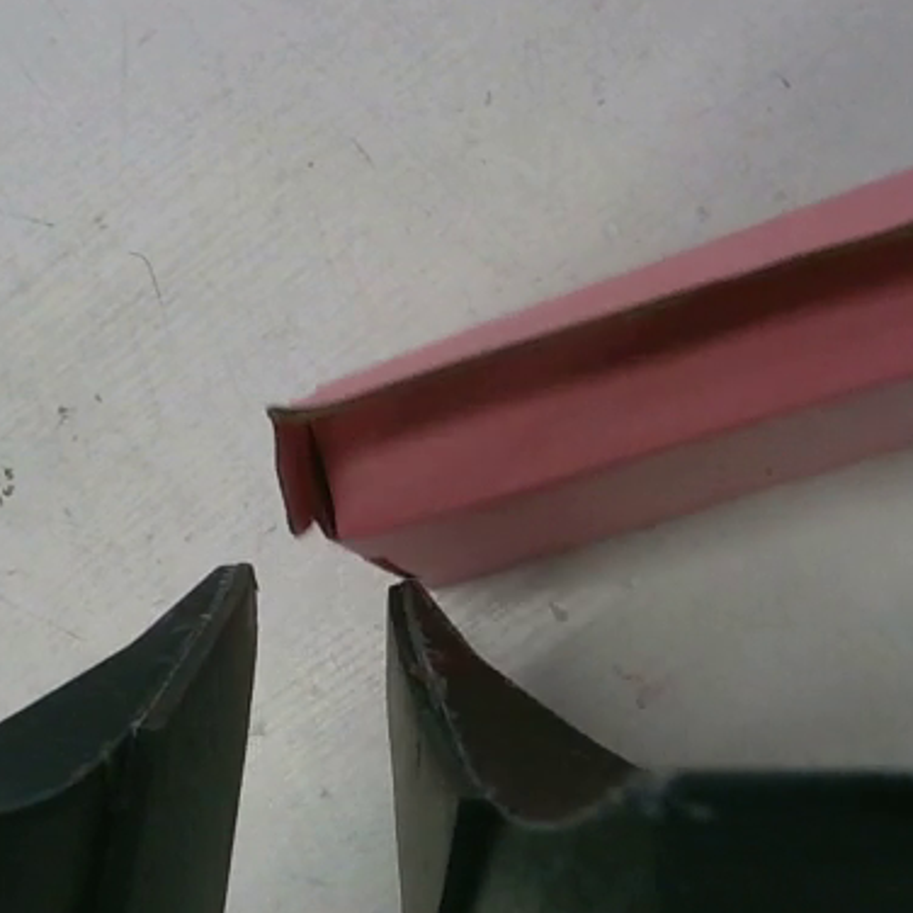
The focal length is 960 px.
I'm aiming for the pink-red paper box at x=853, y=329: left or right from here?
Right.
